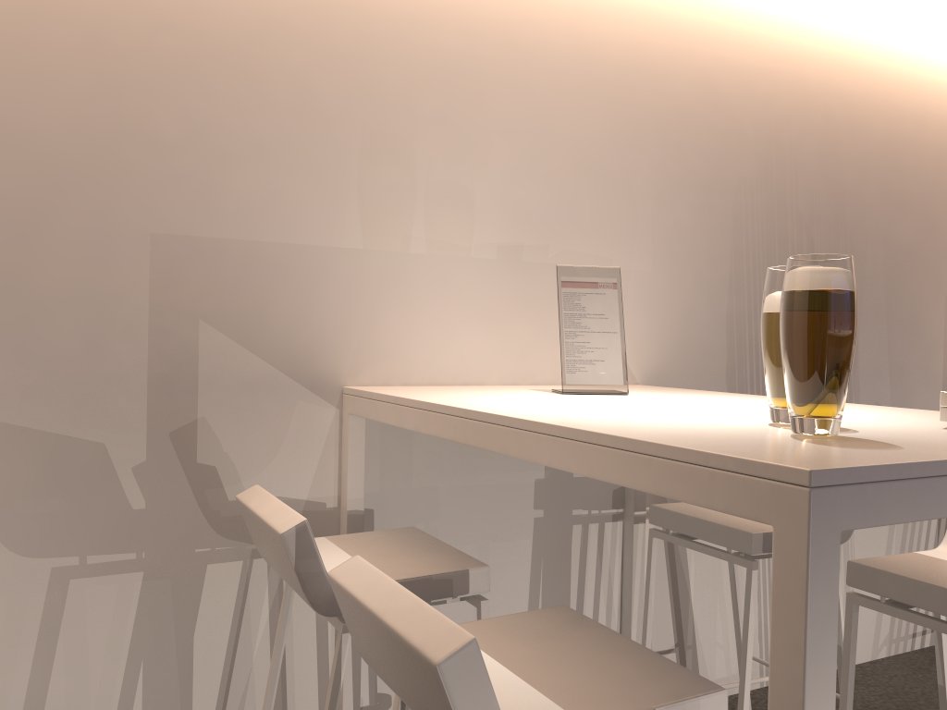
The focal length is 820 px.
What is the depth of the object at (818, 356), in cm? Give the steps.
Edge pixels: (817, 254), (817, 434)
Actual span ≈ 26.4 cm
Span in the image = 434 - 254 = 180 px
Depth = focal length × actual span / span in the image = 820 × 26.4 / 180 = 120.3 cm
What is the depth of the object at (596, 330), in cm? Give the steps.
Edge pixels: (592, 266), (592, 393)
Actual span ≈ 32.7 cm
Span in the image = 393 - 266 = 127 px
Depth = focal length × actual span / span in the image = 820 × 32.7 / 127 = 211.1 cm
